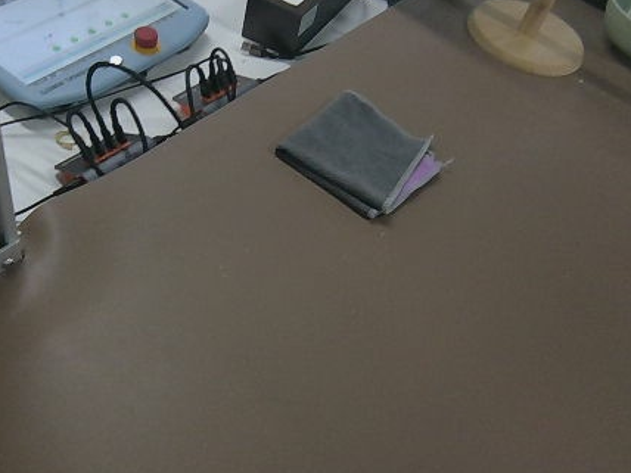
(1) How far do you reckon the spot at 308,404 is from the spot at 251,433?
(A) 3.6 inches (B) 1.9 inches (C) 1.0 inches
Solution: (B) 1.9 inches
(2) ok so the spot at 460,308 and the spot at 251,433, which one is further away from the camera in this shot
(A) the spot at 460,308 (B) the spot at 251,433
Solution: (A) the spot at 460,308
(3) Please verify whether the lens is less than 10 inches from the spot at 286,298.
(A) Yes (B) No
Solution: (B) No
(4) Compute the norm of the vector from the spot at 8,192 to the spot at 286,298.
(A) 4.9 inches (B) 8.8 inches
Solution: (B) 8.8 inches
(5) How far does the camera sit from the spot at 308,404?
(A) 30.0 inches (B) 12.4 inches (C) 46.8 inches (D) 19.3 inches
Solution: (D) 19.3 inches
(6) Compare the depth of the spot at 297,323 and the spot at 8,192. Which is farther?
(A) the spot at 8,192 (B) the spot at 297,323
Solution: (B) the spot at 297,323
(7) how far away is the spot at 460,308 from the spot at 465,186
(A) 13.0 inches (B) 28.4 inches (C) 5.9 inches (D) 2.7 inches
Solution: (C) 5.9 inches
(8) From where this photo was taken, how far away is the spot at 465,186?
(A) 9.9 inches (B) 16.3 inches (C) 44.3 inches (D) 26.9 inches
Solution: (D) 26.9 inches
